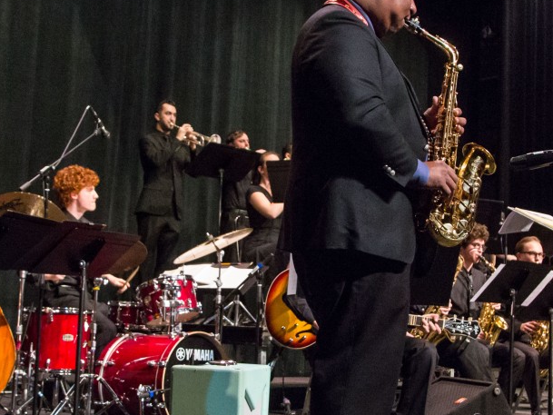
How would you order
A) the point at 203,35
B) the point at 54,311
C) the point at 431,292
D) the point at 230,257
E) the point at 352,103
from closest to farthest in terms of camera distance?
the point at 352,103 → the point at 431,292 → the point at 54,311 → the point at 230,257 → the point at 203,35

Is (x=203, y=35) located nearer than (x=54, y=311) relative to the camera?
No

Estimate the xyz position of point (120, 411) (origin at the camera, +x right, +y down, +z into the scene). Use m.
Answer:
(-0.93, 1.22, 5.76)

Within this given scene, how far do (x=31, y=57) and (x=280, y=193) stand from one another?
2.80 meters

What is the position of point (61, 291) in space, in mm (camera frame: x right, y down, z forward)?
(-1398, 548, 6224)

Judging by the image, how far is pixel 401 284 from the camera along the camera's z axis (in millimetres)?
2933

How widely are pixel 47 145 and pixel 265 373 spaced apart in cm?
562

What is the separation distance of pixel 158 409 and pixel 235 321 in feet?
10.8

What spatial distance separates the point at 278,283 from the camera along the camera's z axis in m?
4.67

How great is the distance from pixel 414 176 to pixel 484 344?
4398mm

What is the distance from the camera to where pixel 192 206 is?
35.4 ft

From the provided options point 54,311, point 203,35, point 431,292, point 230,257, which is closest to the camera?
point 431,292

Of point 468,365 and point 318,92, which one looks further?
point 468,365

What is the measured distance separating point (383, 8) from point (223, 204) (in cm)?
586

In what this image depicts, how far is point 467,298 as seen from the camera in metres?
7.36

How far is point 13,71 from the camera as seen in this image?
9.09 metres

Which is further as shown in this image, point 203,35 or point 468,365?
point 203,35

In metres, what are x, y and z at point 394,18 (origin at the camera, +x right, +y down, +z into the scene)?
(0.39, -0.62, 3.20)

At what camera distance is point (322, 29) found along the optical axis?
2966mm

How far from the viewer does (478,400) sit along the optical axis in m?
5.33

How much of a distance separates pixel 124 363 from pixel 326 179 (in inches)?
120

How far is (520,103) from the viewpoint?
1252cm

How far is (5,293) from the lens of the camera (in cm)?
893
